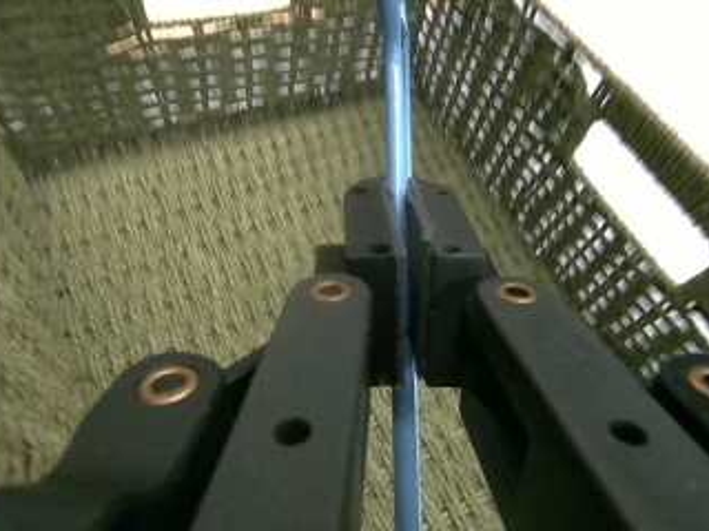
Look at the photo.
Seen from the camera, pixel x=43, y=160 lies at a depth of 28.8 cm.
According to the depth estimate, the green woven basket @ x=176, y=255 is 26.5 cm from the camera.
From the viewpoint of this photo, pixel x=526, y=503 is 6.5 cm away.
